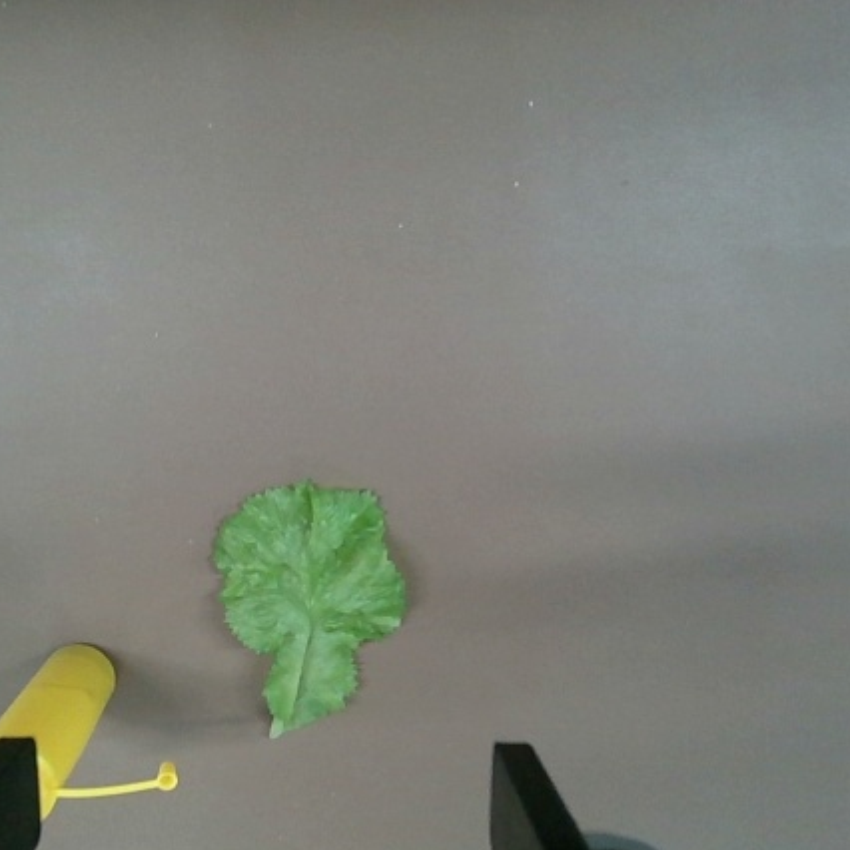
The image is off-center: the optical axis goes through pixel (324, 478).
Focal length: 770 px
**If the gripper's fingertips are the origin and the axes are the camera's (x right, y down, z forward), what are the yellow squeeze bottle's coordinates in m?**
-0.136, 0.066, 0.264

**the fingertips are the origin. camera axes are x right, y down, z forward. where is the leaf, in m?**
0.003, 0.007, 0.328

